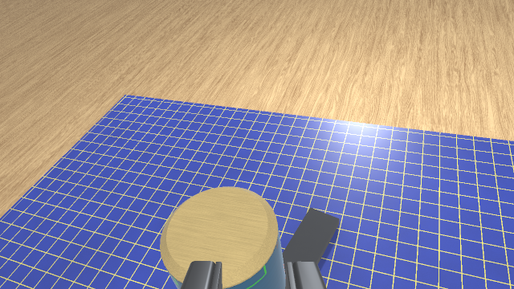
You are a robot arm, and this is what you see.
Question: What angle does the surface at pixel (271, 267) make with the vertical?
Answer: 0 deg

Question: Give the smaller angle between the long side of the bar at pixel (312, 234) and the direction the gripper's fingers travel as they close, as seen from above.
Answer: 58 deg

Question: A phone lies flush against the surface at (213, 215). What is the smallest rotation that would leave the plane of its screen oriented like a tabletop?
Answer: 0 deg

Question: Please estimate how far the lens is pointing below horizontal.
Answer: 42 deg

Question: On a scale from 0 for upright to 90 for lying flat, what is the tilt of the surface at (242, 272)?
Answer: 45 deg

